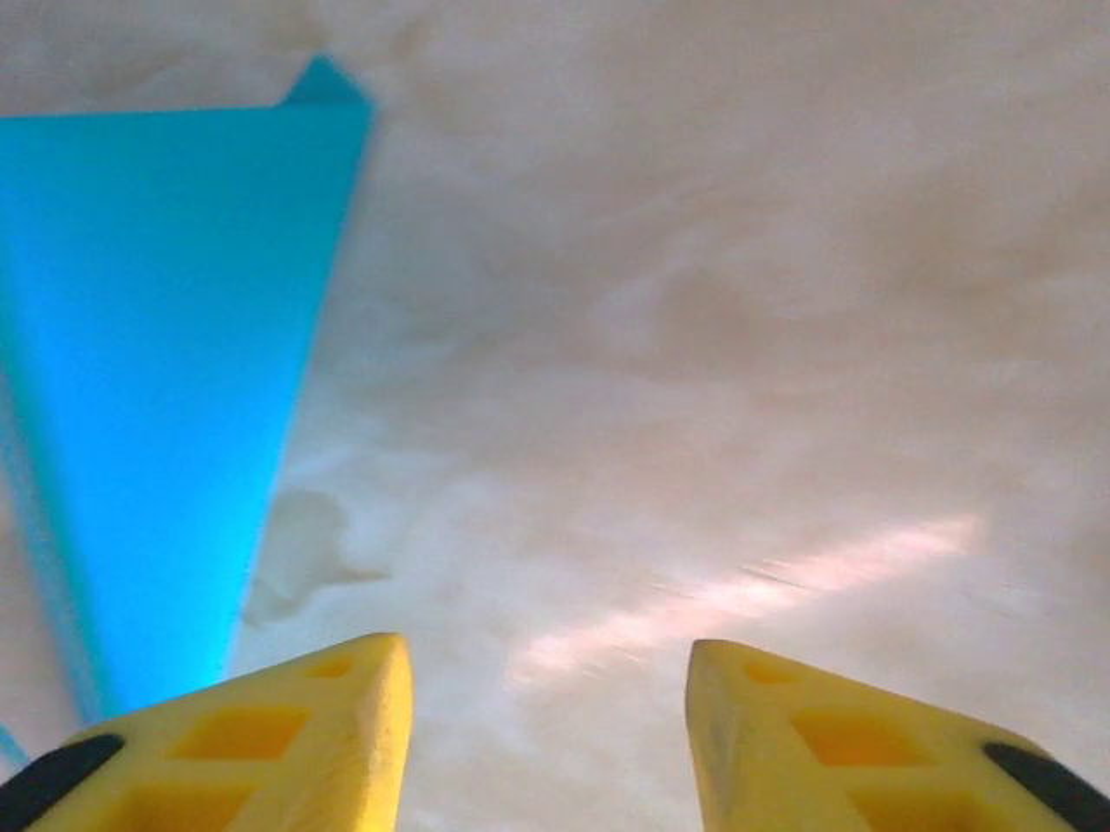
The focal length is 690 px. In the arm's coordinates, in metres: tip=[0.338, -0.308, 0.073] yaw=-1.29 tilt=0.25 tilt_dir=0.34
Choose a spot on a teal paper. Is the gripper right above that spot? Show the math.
Teal paper: at (167, 238)
Spot straight below the gripper: (553, 528)
Gap right in the image ≈ -0.076 m
Gap up in the image ≈ 0.061 m
Image right, in the arm's axes = (cos(yaw), sin(yaw)) = (cos(-1.29), sin(-1.29)) = (0.277, -0.961)
Image up, in the arm's axes = (-sin(yaw), cos(yaw)) = (0.961, 0.277)
Move = gap right · image right + gap up · image up = -0.076 · (0.277, -0.961) + 0.061 · (0.961, 0.277) = (0.038, 0.090) m
Goal = tip + move = (0.338, -0.308) + (0.038, 0.090) = (0.376, -0.218) m
Distance to move = √(0.038² + 0.090²) = 0.098 m
Lined up (within 0.02 m)? 0.098 ≥ 0.02, so no
